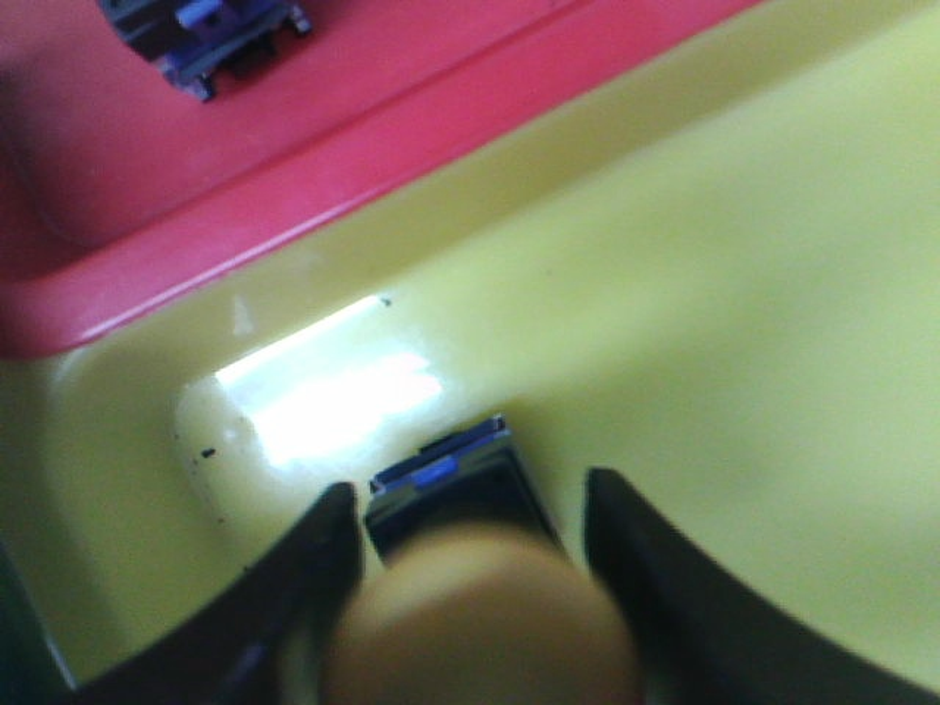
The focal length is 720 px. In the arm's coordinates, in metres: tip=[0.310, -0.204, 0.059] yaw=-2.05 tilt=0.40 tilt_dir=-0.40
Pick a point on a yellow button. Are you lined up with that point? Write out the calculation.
Yellow button: at (479, 616)
Going straight down, the gripper lands at: (484, 534)
Offset right in the picture ≈ 0.000 m
Offset up in the picture ≈ -0.002 m
Picture right, in the arm's axes = (cos(yaw), sin(yaw)) = (cos(-2.05), sin(-2.05)) = (-0.461, -0.887)
Picture up, in the arm's axes = (-sin(yaw), cos(yaw)) = (0.887, -0.461)
Move = offset right × picture right + offset up × picture up = 0.000 × (-0.461, -0.887) + (-0.002) × (0.887, -0.461) = (-0.002, 0.001) m
Goal = tip + move = (0.310, -0.204) + (-0.002, 0.001) = (0.308, -0.203) m
Length of the move = √((-0.002)² + 0.001²) = 0.002 m
Lined up (within 0.02 m)? 0.002 < 0.02, so yes
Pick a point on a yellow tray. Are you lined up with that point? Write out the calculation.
Yellow tray: at (704, 295)
Going straight down, the gripper lands at: (484, 534)
Offset right in the picture ≈ 0.049 m
Offset up in the picture ≈ 0.041 m
Picture right, in the arm's axes = (cos(yaw), sin(yaw)) = (cos(-2.05), sin(-2.05)) = (-0.461, -0.887)
Picture up, in the arm's axes = (-sin(yaw), cos(yaw)) = (0.887, -0.461)
Move = offset right × picture right + offset up × picture up = 0.049 × (-0.461, -0.887) + 0.041 × (0.887, -0.461) = (0.014, -0.062) m
Goal = tip + move = (0.310, -0.204) + (0.014, -0.062) = (0.324, -0.266) m
Length of the move = √(0.014² + (-0.062)²) = 0.064 m
Lined up (within 0.02 m)? 0.064 ≥ 0.02, so no
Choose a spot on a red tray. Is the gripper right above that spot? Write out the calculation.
Red tray: at (295, 163)
Going straight down, the gripper lands at: (484, 534)
Offset right in the picture ≈ -0.033 m
Offset up in the picture ≈ 0.065 m
Picture right, in the arm's axes = (cos(yaw), sin(yaw)) = (cos(-2.05), sin(-2.05)) = (-0.461, -0.887)
Picture up, in the arm's axes = (-sin(yaw), cos(yaw)) = (0.887, -0.461)
Move = offset right × picture right + offset up × picture up = -0.033 × (-0.461, -0.887) + 0.065 × (0.887, -0.461) = (0.073, -0.001) m
Goal = tip + move = (0.310, -0.204) + (0.073, -0.001) = (0.383, -0.205) m
Length of the move = √(0.073² + (-0.001)²) = 0.073 m
Lined up (within 0.02 m)? 0.073 ≥ 0.02, so no
